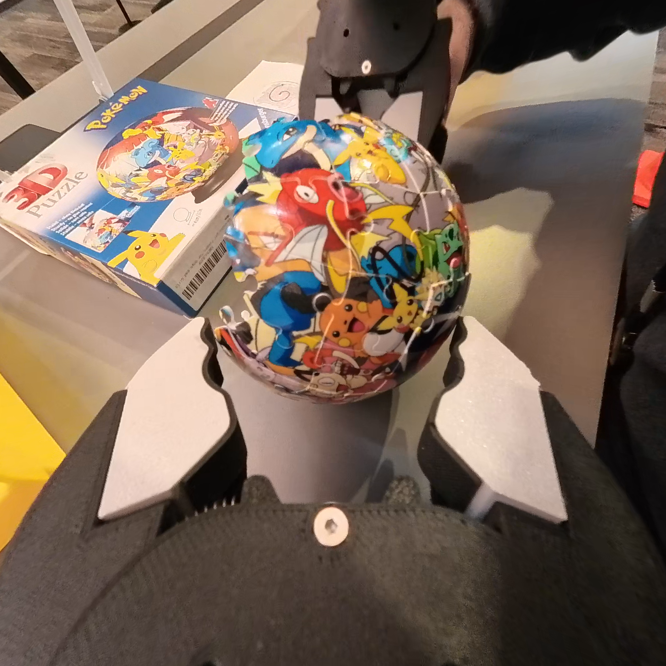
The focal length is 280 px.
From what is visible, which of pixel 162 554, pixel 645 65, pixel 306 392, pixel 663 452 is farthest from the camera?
pixel 645 65

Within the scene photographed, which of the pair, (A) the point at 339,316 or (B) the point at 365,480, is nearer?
(A) the point at 339,316

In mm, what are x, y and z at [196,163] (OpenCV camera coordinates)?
(-110, -137, 225)

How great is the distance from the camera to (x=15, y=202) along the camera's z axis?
22.0cm

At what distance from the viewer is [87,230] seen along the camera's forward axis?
0.665 feet

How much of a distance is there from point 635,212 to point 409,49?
4.781 feet

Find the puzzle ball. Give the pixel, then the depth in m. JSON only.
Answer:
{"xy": [346, 259], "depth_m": 0.086}

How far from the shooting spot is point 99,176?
0.227 meters

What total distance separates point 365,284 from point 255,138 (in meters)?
0.067

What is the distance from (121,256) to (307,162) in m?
0.170

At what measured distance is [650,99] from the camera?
132.1 cm

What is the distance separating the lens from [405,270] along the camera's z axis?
0.091 meters

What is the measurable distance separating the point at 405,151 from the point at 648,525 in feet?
0.709

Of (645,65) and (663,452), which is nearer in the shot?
(663,452)

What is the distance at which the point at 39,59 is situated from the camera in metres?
2.239

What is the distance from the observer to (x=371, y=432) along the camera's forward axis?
174 mm

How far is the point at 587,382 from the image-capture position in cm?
17.4

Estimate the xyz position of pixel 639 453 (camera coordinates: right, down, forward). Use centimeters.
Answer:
(16.0, 6.3, 14.6)
